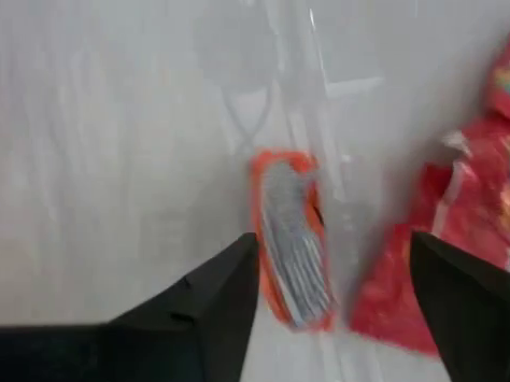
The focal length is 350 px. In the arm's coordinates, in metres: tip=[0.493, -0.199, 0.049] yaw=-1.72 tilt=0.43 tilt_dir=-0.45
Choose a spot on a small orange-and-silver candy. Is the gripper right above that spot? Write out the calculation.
Small orange-and-silver candy: pixel (289, 253)
Going straight down, the gripper lands at: (322, 244)
Offset right in the picture ≈ -0.013 m
Offset up in the picture ≈ -0.004 m
Picture right, in the arm's axes = (cos(yaw), sin(yaw)) = (cos(-1.72), sin(-1.72)) = (-0.149, -0.989)
Picture up, in the arm's axes = (-sin(yaw), cos(yaw)) = (0.989, -0.149)
Move = offset right × picture right + offset up × picture up = -0.013 × (-0.149, -0.989) + (-0.004) × (0.989, -0.149) = (-0.002, 0.013) m
Goal = tip + move = (0.493, -0.199) + (-0.002, 0.013) = (0.491, -0.186) m
Length of the move = √((-0.002)² + 0.013²) = 0.013 m
Lined up (within 0.02 m)? 0.013 < 0.02, so yes
